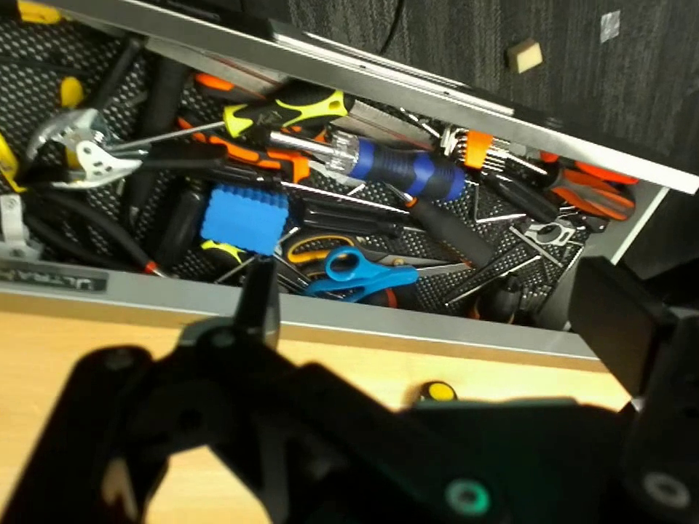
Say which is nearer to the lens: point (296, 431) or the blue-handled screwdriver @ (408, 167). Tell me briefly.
The nearer one is point (296, 431).
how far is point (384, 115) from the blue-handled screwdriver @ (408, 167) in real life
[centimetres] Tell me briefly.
My estimate is 4.7 centimeters.
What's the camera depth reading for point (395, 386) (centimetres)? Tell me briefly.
Point (395, 386) sits about 46.7 centimeters away.
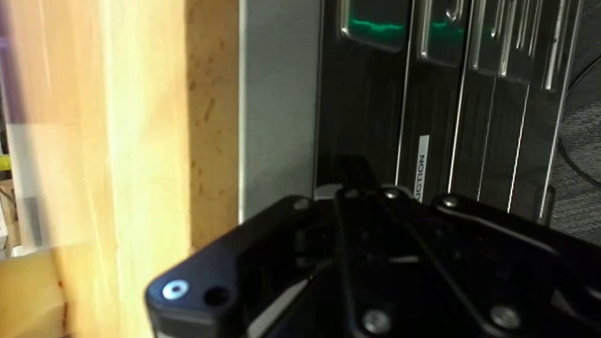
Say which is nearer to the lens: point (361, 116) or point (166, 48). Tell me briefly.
The nearer one is point (166, 48).
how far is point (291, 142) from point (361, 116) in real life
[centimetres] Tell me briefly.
My estimate is 4.1 centimeters.
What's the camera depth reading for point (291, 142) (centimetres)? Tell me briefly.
Point (291, 142) sits about 13.2 centimeters away.
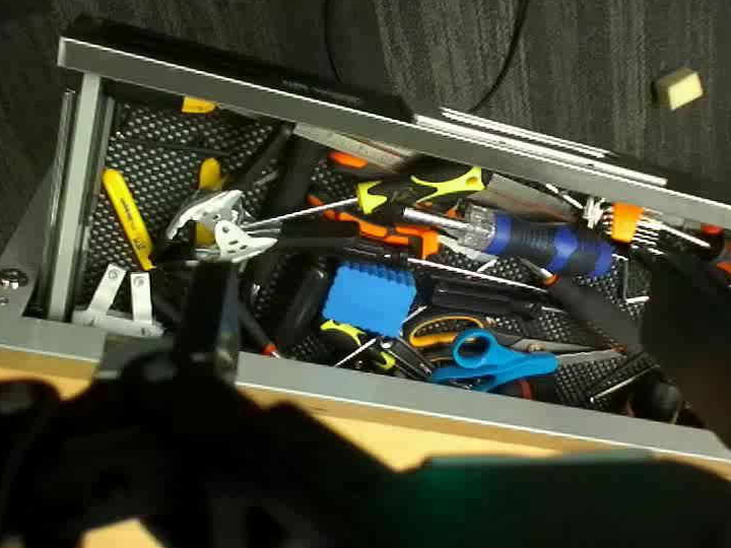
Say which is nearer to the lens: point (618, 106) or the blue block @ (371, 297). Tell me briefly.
The nearer one is the blue block @ (371, 297).
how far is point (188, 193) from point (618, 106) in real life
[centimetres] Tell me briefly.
My estimate is 109.2 centimeters.
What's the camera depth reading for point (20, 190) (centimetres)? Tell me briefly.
Point (20, 190) sits about 129.9 centimeters away.
